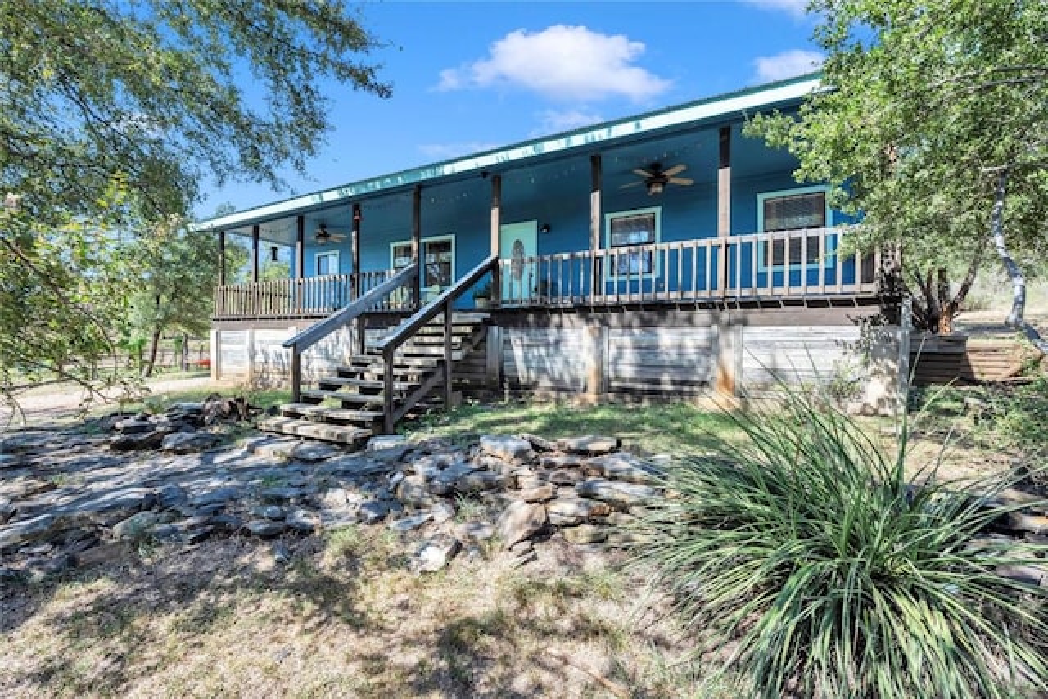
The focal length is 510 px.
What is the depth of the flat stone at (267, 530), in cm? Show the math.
Opposite edges: (243, 527), (286, 530)
True span ≈ 28.8 cm
Span in the image = √((286 − 243)² + (530 − 527)²) = 43 px
Depth = focal length × true span ÷ span in the image = 510 × 28.8 ÷ 43 = 341.6 cm
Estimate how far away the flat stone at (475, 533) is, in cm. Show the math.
Opposite edges: (456, 531), (494, 528)
True span ≈ 24.3 cm
Span in the image = √((494 − 456)² + (531 − 528)²) = 38 px
Depth = focal length × true span ÷ span in the image = 510 × 24.3 ÷ 38 = 326.1 cm
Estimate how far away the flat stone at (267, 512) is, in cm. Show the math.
Opposite edges: (252, 511), (286, 513)
True span ≈ 23.9 cm
Span in the image = √((286 − 252)² + (513 − 511)²) = 34 px
Depth = focal length × true span ÷ span in the image = 510 × 23.9 ÷ 34 = 358.5 cm
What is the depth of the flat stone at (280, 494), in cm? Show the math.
Opposite edges: (261, 497), (304, 491)
True span ≈ 34.0 cm
Span in the image = √((304 − 261)² + (497 − 491)²) = 43 px
Depth = focal length × true span ÷ span in the image = 510 × 34.0 ÷ 43 = 403.3 cm
